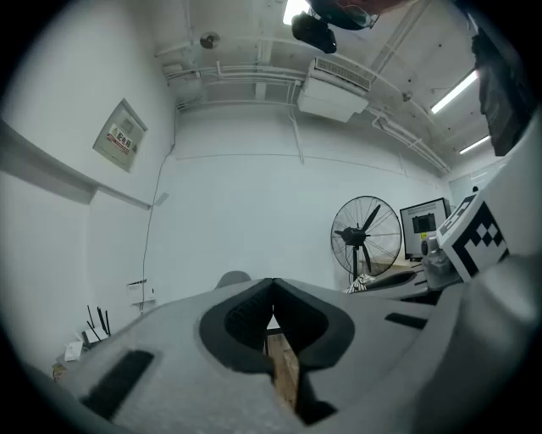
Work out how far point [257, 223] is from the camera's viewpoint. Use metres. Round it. It's about 1.40 m away.
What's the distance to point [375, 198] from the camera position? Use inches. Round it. That's 42 in.
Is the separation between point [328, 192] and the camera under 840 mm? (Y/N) N
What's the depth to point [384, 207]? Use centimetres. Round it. 101 cm, roughly.
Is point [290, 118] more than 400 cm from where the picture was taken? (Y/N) N
